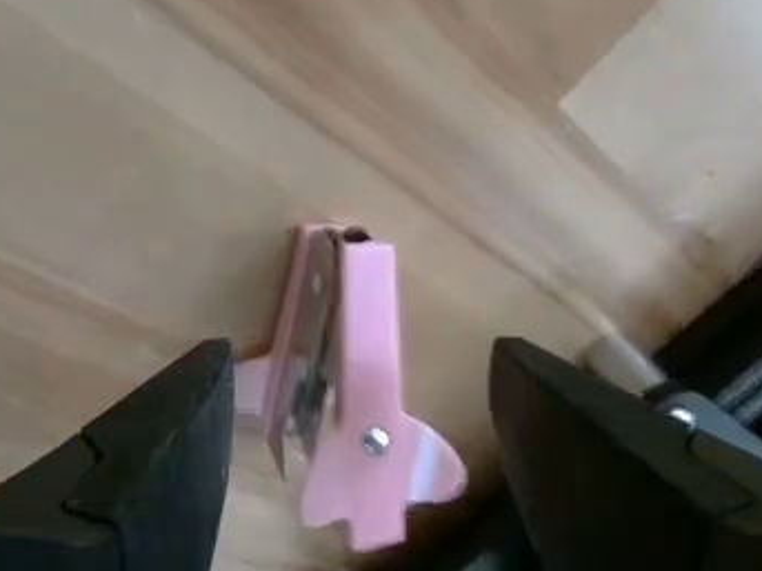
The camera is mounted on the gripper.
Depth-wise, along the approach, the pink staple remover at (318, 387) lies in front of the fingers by 20 millimeters.
